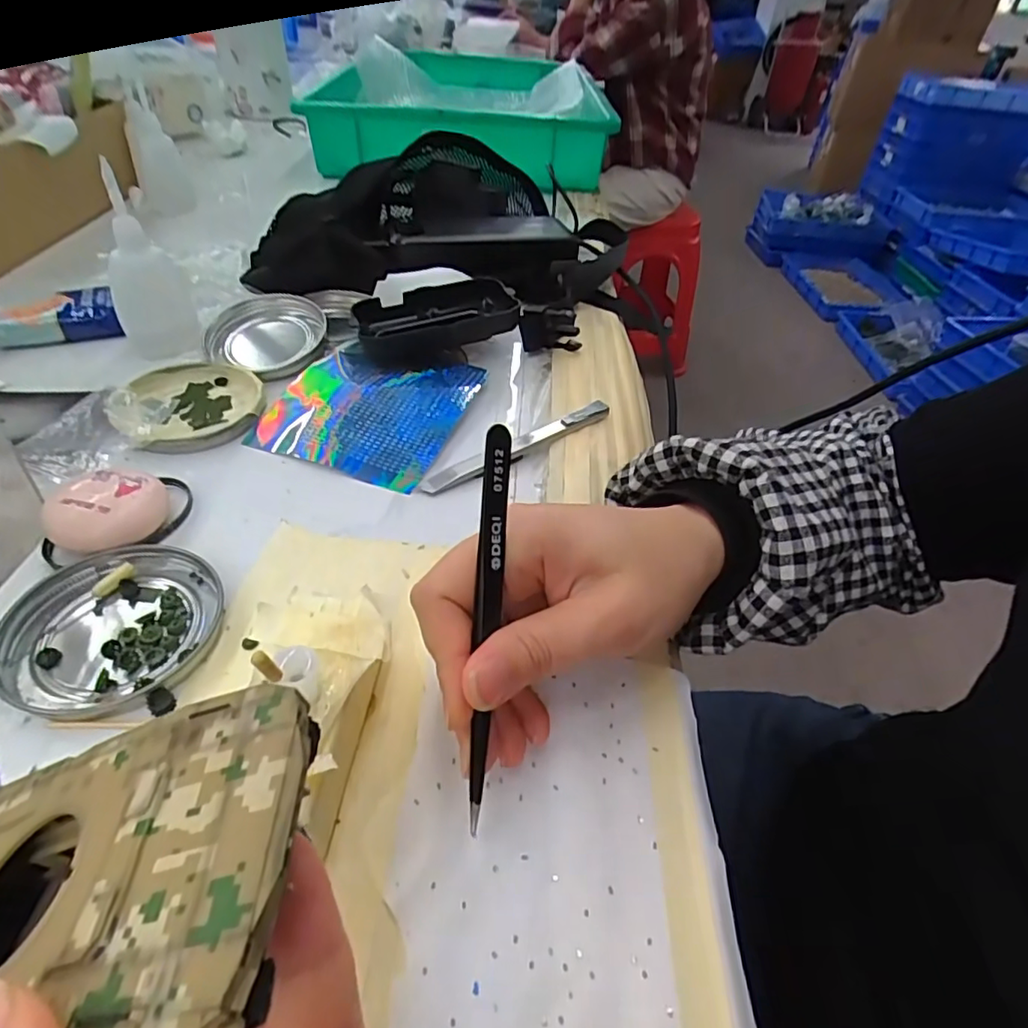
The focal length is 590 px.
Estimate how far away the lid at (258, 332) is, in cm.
39.4
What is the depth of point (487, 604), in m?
0.193
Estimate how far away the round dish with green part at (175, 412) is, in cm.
34.9
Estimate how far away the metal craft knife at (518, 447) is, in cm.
34.1
